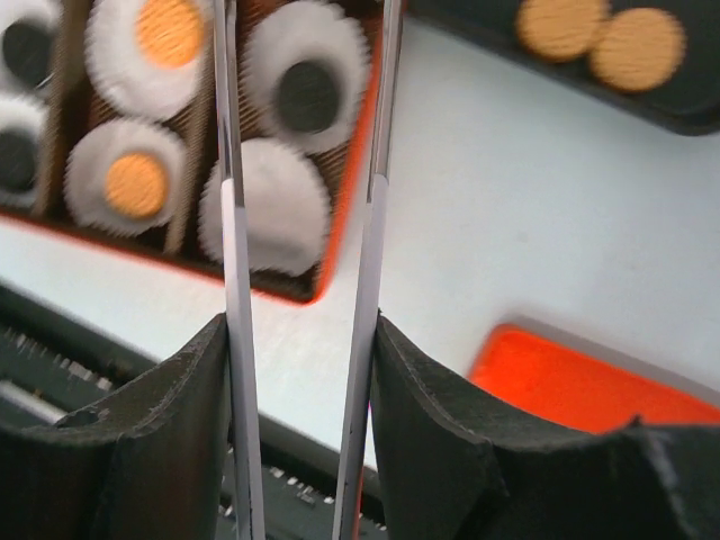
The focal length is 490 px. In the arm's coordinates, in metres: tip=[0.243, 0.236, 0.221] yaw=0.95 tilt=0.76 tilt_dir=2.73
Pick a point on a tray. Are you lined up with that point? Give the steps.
Tray: pixel (718, 87)
Spot straight below the gripper: (357, 249)
Offset right in the picture ≈ 0.222 m
Offset up in the picture ≈ 0.107 m
Picture right, in the arm's axes = (cos(yaw), sin(yaw)) = (cos(0.95), sin(0.95)) = (0.582, 0.813)
Picture up, in the arm's axes = (-sin(yaw), cos(yaw)) = (-0.813, 0.582)
Move = offset right × picture right + offset up × picture up = 0.222 × (0.582, 0.813) + 0.107 × (-0.813, 0.582) = (0.042, 0.243) m
New position = tip + move = (0.243, 0.236) + (0.042, 0.243) = (0.285, 0.479) m
Length of the move = √(0.042² + 0.243²) = 0.247 m
Lined up (within 0.02 m)? 0.247 ≥ 0.02, so no
